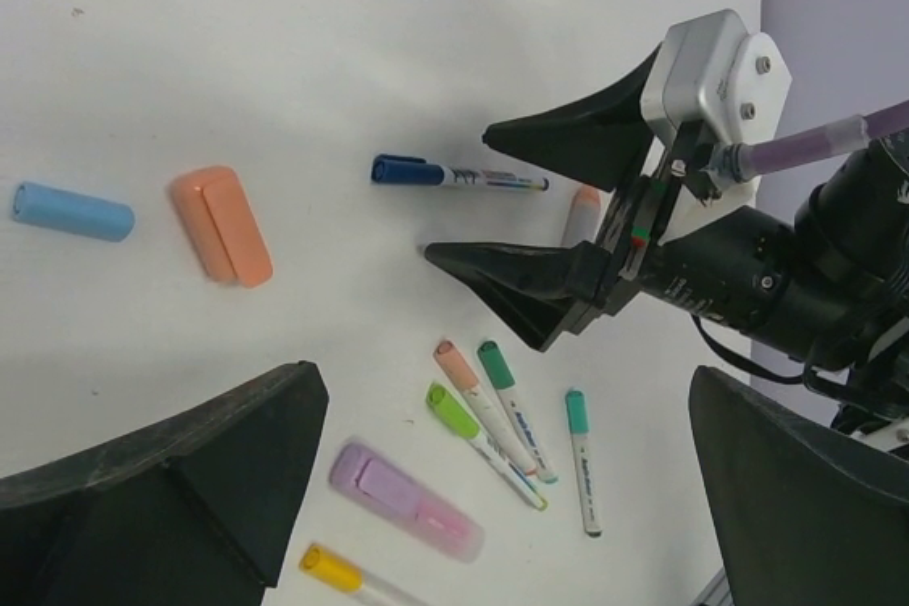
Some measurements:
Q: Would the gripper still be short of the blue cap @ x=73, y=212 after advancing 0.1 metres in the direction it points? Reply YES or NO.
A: NO.
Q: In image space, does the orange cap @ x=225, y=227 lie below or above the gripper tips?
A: The orange cap @ x=225, y=227 appears above the gripper tips in the frame.
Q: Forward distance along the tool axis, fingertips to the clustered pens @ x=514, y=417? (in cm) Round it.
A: Close to 12 centimetres.
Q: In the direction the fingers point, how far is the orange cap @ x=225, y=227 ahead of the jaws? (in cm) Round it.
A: 8 centimetres forward.
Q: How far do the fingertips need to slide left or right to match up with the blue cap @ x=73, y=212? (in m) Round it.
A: About 0.14 metres left.
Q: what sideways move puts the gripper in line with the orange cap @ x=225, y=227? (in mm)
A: Looks like 105 millimetres left.
